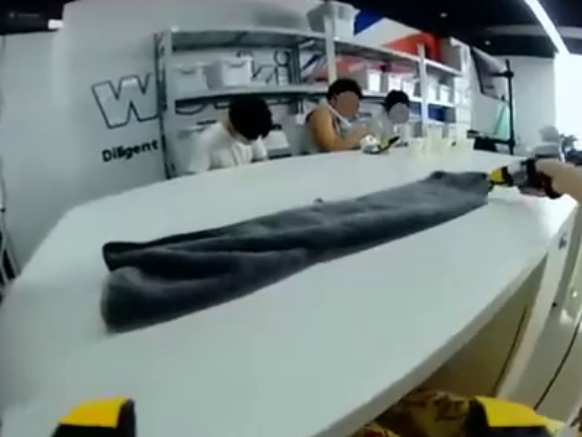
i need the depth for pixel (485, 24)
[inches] 162.8 in
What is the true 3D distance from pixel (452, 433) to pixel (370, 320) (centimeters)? 32.3 cm
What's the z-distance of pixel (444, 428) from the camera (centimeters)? 34.9 cm
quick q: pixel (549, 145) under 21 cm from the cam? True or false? false
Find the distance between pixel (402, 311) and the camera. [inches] 9.0 in
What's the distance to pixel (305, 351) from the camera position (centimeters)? 19.7 cm
